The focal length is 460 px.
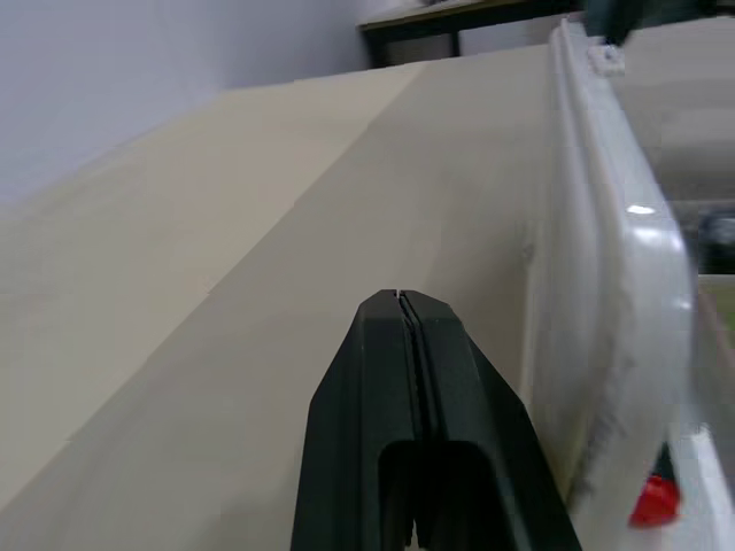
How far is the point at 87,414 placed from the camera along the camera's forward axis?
0.208 m

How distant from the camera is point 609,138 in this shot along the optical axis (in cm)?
8.7

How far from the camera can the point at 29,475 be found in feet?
0.605

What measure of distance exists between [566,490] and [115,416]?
20.2cm

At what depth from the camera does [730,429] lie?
131 millimetres

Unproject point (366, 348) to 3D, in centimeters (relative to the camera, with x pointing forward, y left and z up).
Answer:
(6.9, 0.0, -1.1)

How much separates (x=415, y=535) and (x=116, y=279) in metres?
0.306

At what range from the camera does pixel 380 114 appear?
19.84 inches

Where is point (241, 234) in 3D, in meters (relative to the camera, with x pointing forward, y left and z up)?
(0.329, 0.090, 0.031)

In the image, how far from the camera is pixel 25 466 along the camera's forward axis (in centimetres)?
18.9

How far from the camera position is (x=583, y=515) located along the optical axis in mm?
67

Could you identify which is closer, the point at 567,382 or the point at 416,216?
the point at 567,382

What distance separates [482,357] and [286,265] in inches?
8.65

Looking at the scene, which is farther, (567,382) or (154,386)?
(154,386)

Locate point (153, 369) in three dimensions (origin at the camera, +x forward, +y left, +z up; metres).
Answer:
(0.226, 0.106, -0.046)

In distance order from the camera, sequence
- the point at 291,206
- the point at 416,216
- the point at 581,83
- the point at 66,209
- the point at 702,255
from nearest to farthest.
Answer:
the point at 581,83, the point at 702,255, the point at 416,216, the point at 291,206, the point at 66,209

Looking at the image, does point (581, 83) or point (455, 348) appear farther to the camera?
point (581, 83)

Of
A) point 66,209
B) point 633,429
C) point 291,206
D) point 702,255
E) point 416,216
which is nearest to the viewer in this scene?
point 633,429

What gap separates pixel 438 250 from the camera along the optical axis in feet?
0.827

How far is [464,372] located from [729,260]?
6.70 inches

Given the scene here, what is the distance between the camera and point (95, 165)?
60.8 centimetres

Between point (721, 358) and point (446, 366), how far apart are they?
135 mm

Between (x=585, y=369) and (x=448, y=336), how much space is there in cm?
2.0
